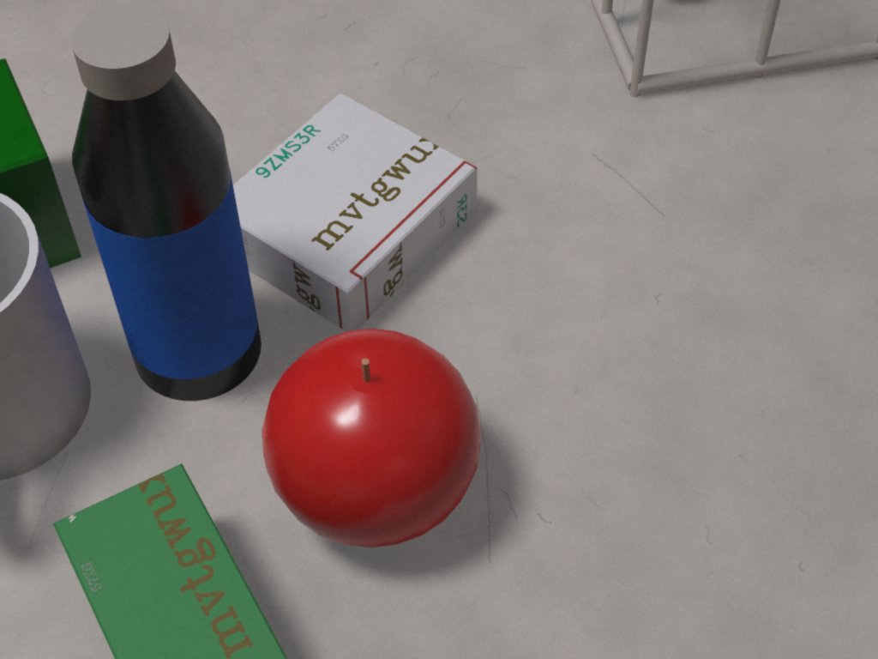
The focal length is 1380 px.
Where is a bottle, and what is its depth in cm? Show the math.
Position in the image: (162, 208)
Edge pixels: (90, 223), (231, 180)
Size in pixels = sqrt((231 - 90)^2 + (223 - 180)^2) = 147 px
Actual size: about 4.9 cm
Depth = focal length * actual size / size in pixels = 1380 * 4.9 / 147 = 46.0 cm
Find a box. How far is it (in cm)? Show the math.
Position in the image: (351, 210)
Edge pixels: (269, 282), (417, 134)
Size in pixels = sqrt((417 - 269)^2 + (282 - 134)^2) = 209 px
Actual size: about 8.9 cm
Depth = focal length * actual size / size in pixels = 1380 * 8.9 / 209 = 58.8 cm
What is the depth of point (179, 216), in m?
0.456
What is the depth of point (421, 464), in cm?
45.2
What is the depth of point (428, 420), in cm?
45.4
